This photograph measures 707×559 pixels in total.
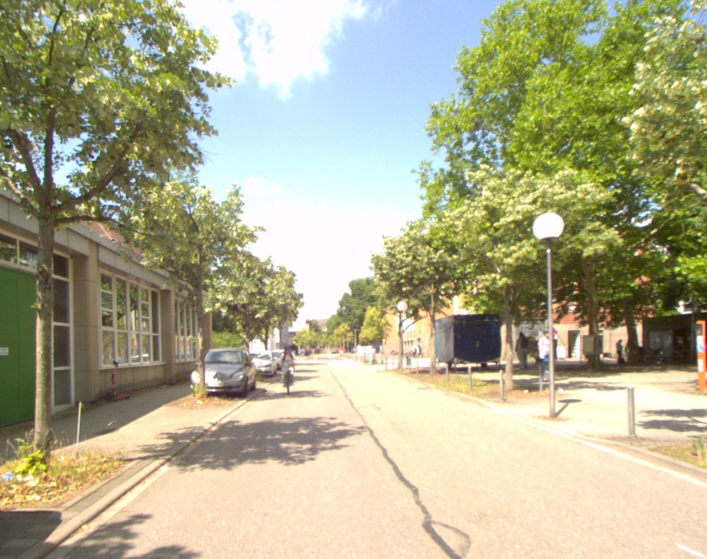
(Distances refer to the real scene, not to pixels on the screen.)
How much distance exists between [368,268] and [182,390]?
33.8 ft

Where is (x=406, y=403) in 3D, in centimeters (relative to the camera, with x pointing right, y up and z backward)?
(148, -360, -1390)

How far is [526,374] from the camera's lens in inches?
883

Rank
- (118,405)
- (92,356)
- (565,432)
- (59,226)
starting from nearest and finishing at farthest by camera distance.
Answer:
(59,226) → (565,432) → (92,356) → (118,405)

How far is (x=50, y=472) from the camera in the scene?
5.13 m

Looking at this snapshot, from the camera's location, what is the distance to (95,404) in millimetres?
12524

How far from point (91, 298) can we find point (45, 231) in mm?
8383

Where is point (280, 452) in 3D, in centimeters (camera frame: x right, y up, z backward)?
(-119, -276, -745)

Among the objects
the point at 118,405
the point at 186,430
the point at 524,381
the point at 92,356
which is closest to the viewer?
the point at 186,430

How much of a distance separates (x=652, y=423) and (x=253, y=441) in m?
7.45

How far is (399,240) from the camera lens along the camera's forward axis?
23.4 metres

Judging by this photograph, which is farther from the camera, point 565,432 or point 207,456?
point 565,432

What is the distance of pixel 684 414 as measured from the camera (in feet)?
33.3

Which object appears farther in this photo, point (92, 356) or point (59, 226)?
point (92, 356)

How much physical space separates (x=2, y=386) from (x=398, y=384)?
1540 centimetres

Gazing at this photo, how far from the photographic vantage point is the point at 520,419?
1049 centimetres

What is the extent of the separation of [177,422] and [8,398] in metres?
3.58

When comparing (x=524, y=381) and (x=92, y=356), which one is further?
(x=524, y=381)

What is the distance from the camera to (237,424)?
1032 centimetres

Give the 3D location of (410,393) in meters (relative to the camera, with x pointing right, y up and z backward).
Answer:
(1.96, -4.08, -17.27)

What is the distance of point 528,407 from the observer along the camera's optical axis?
12.3 meters

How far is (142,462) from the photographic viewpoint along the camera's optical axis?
21.9 feet

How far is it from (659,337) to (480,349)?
17.1m
